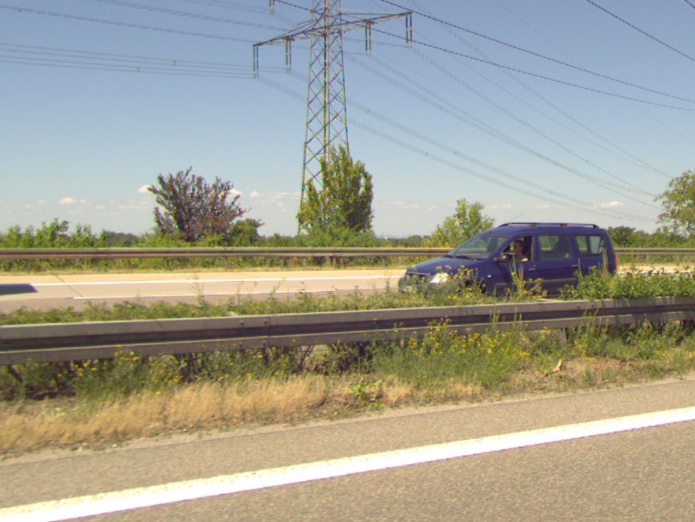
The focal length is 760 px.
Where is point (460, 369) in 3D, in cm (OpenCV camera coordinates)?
(110, 100, 737)

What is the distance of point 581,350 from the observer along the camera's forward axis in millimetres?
7828

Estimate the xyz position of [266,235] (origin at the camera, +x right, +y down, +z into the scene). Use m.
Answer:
(-3.27, -1.02, 31.27)

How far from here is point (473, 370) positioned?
292 inches

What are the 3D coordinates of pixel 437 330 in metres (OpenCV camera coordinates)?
(0.93, 0.68, 7.74)

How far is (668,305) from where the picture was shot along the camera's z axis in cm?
938

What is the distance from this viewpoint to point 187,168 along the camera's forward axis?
32.0 m

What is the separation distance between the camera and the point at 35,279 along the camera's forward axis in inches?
732

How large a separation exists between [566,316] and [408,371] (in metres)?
2.54

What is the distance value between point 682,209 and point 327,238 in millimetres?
41455

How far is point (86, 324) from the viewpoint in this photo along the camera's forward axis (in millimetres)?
6461

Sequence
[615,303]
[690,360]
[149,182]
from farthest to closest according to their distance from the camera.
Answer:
1. [149,182]
2. [615,303]
3. [690,360]

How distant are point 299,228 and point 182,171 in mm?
5445

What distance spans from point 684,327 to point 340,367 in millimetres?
5203

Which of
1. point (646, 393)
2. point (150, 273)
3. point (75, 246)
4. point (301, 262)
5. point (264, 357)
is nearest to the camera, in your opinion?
point (646, 393)

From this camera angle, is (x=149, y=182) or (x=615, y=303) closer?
(x=615, y=303)

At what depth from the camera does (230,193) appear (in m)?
33.3

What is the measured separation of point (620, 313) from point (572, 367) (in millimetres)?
1602

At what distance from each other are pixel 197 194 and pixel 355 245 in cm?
820

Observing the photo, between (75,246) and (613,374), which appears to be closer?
(613,374)

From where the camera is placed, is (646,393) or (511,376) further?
(511,376)

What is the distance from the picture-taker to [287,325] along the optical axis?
23.8 feet

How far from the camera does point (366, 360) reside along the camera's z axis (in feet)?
24.4
